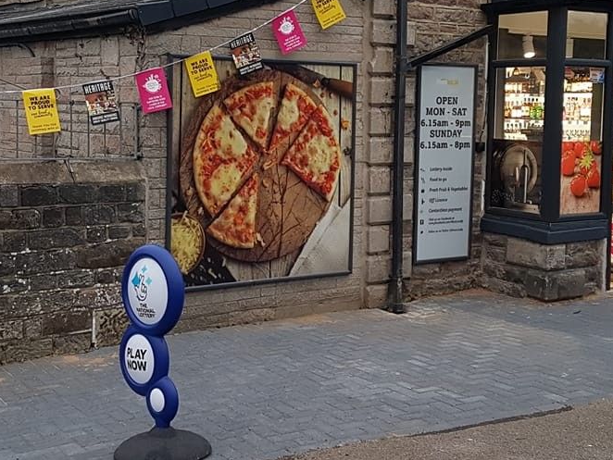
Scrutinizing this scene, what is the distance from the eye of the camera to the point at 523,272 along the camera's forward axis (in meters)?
10.6

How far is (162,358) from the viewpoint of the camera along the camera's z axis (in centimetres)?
566

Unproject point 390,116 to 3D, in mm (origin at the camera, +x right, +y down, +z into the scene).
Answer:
(871, -1189, 9913)

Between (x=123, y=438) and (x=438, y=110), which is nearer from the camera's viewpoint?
(x=123, y=438)

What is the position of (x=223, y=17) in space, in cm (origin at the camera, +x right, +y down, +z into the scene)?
(-76, -195, 862)

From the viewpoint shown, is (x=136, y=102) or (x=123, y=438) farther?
(x=136, y=102)

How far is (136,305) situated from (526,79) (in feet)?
20.8

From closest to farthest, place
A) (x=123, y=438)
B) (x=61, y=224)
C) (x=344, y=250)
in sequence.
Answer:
(x=123, y=438), (x=61, y=224), (x=344, y=250)

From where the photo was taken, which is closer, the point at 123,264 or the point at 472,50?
the point at 123,264

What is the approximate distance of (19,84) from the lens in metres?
10.9

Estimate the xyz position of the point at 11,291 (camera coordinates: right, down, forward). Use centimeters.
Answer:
(-235, 48, 771)

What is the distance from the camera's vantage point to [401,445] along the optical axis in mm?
6086

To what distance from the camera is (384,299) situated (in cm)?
1011

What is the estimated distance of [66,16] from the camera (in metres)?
9.39

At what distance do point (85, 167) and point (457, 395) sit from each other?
140 inches

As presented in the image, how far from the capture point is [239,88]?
29.1 ft

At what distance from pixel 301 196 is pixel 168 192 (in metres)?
1.51

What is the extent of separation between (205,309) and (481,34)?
172 inches

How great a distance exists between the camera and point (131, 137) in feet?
27.5

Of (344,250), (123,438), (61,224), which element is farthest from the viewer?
(344,250)

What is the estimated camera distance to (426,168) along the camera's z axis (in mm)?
10295

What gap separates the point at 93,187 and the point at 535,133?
504 cm

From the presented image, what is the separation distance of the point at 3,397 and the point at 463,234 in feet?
18.2
